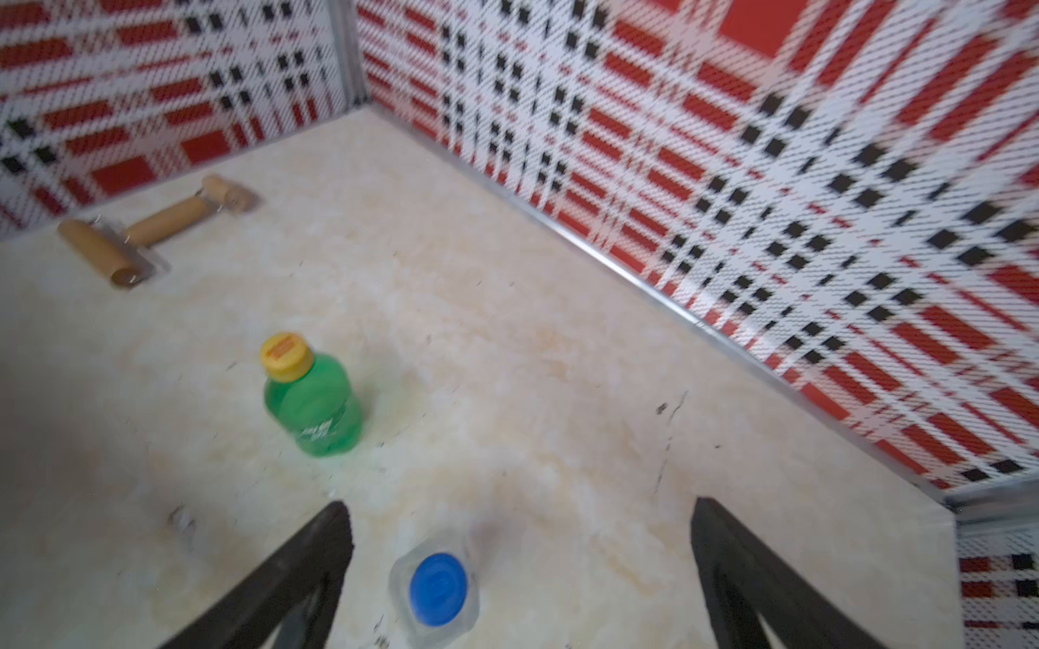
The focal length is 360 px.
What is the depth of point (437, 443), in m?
0.401
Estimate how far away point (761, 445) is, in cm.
48.0
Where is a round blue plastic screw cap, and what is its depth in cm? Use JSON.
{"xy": [438, 589], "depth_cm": 20.5}
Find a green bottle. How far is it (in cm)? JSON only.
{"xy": [308, 395], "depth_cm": 28.5}
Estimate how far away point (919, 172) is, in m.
0.355
